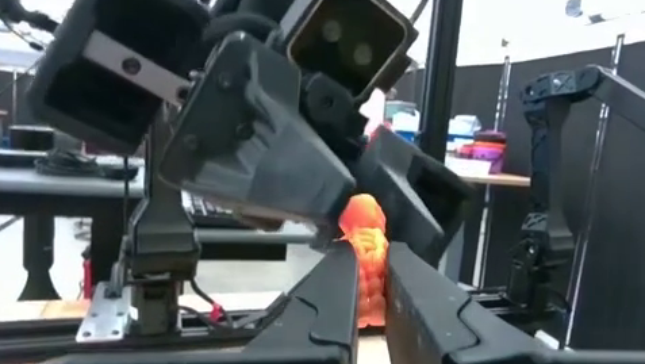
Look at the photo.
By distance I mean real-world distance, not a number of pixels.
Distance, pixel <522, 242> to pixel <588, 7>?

About 2.3m

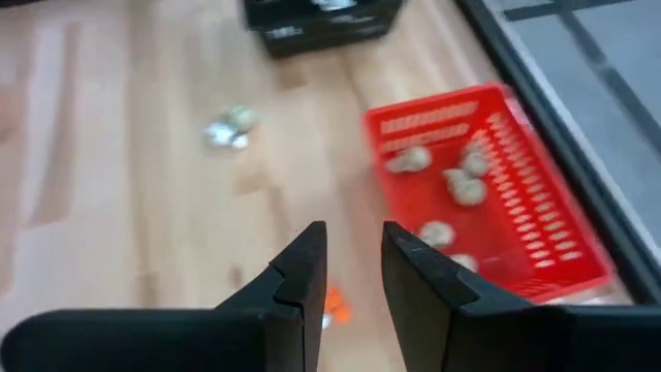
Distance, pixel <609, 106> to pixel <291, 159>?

About 1.5m

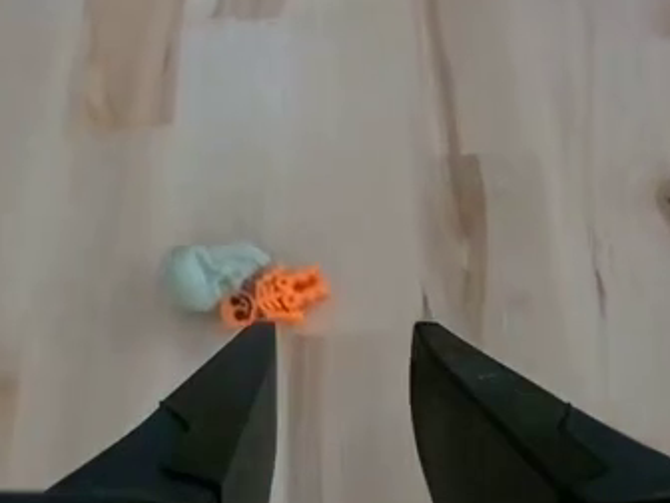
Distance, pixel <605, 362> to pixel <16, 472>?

About 0.2m

